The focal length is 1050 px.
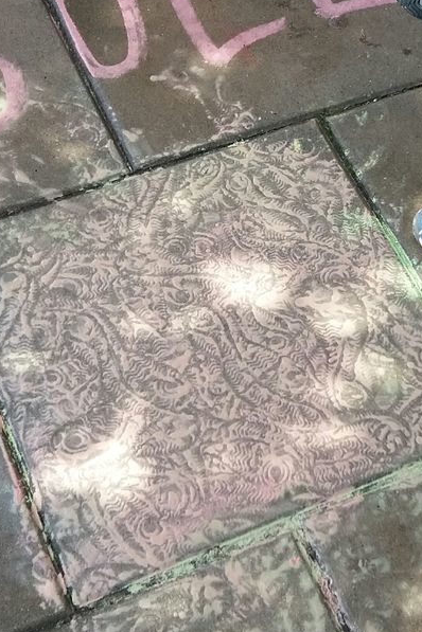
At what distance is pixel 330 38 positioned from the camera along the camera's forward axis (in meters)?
2.76

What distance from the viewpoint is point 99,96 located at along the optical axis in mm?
2657

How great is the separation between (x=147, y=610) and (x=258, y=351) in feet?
1.99

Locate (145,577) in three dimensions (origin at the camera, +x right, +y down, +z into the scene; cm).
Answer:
(-13, 51, 202)

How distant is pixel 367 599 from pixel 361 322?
0.63 meters

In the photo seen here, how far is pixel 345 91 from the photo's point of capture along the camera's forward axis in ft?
8.75

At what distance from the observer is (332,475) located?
6.94 feet

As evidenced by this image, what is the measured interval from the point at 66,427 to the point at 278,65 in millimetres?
1115

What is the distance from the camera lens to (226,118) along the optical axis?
2.63 m

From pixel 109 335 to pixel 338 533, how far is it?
660mm

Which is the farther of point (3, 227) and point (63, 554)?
point (3, 227)

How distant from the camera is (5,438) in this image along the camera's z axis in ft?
7.14

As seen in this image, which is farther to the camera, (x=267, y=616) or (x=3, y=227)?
(x=3, y=227)

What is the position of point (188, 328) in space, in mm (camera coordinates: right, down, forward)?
(-49, 29, 2308)

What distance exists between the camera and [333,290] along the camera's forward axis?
2.36 m

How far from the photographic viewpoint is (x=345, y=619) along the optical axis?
1.96 meters

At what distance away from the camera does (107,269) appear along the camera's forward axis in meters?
2.39

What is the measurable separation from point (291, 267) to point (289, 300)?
0.09 meters

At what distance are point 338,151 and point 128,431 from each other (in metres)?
0.89

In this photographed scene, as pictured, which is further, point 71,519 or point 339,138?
point 339,138

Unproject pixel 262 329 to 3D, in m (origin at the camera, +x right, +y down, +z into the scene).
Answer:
(0.11, 0.03, 2.30)
